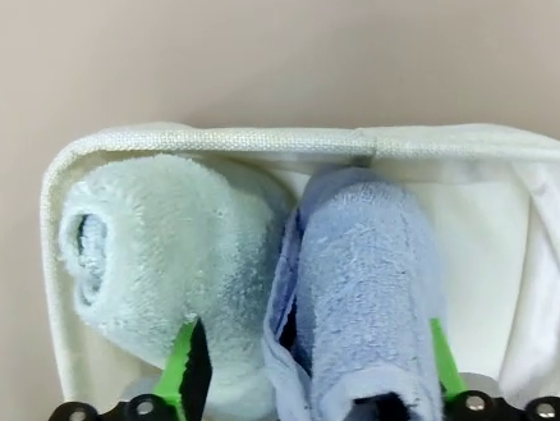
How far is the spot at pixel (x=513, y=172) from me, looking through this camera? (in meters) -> 0.275 m.
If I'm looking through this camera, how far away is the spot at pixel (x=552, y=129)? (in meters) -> Roughly 0.285 m.
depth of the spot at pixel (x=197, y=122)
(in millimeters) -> The camera is 303 mm from the spot at pixel (x=197, y=122).
